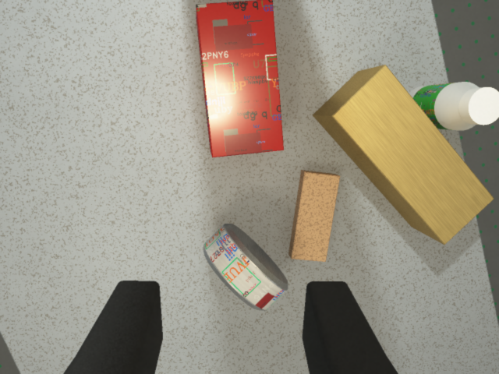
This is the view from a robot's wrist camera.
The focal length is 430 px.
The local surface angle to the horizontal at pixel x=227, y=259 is 40°.
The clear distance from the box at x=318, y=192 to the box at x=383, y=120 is 2 cm.
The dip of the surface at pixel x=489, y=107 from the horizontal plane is 0°.
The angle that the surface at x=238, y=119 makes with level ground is 0°.
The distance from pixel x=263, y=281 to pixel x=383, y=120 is 17 cm.
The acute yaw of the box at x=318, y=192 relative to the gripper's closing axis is 83°.
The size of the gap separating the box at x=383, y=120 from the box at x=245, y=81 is 4 cm.
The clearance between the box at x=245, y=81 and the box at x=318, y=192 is 4 cm.
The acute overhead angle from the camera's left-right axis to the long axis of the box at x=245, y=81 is 85°.
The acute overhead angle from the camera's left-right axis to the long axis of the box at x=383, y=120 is 47°.
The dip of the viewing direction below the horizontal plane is 78°.
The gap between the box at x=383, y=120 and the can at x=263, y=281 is 13 cm.
